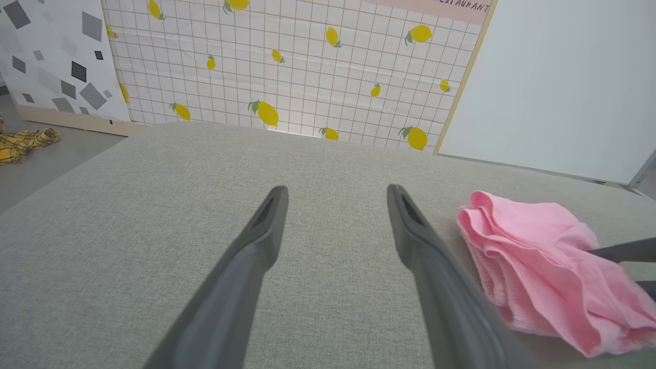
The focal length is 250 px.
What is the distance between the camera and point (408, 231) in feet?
0.266

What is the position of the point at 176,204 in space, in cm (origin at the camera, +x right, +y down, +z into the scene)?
(-16.4, 3.3, 26.7)

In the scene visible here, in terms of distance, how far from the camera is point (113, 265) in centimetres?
20.1

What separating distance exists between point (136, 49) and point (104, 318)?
3.354 feet

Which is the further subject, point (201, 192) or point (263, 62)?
point (263, 62)

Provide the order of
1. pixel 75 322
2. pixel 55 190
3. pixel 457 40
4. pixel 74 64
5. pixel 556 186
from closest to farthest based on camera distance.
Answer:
pixel 75 322 < pixel 55 190 < pixel 556 186 < pixel 457 40 < pixel 74 64

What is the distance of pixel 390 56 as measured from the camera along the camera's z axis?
0.824 m

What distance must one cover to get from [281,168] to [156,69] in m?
0.872

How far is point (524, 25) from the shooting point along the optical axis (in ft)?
2.781

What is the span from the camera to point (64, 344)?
0.497 ft

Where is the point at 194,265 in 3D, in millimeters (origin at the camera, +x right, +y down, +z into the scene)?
(-114, 79, 209)

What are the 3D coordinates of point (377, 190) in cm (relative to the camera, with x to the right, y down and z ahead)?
(6.6, 2.2, 33.0)

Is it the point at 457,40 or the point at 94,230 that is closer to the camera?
the point at 94,230

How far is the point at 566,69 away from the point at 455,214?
3.511 ft

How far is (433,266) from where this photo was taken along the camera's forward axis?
6.9 centimetres

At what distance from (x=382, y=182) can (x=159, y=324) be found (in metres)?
0.281

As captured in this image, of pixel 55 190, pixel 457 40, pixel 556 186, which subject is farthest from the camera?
pixel 457 40

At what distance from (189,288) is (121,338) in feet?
0.165

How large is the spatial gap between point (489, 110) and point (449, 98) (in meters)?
0.275

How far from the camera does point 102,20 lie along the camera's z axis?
807 millimetres

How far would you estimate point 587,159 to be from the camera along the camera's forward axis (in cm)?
111.0

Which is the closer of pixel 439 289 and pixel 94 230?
pixel 439 289

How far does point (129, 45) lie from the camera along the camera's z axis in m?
0.851
